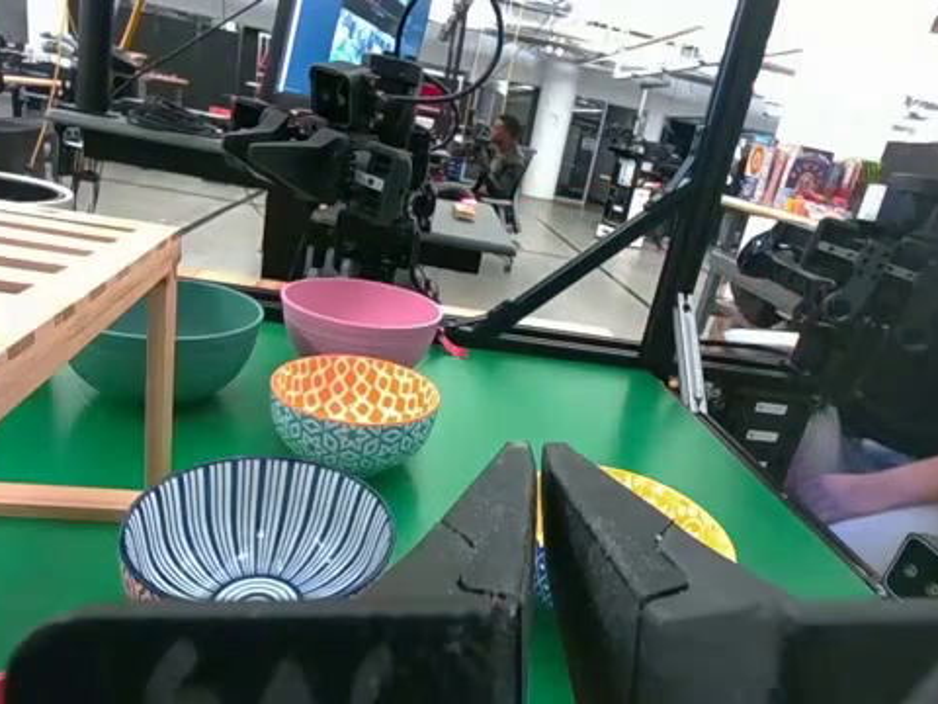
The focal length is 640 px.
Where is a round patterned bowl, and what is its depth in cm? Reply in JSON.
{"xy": [255, 528], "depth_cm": 33.1}
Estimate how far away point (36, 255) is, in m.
0.231
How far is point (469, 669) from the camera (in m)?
0.036
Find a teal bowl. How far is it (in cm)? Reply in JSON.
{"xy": [221, 313], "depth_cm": 54.9}
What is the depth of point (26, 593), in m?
0.297
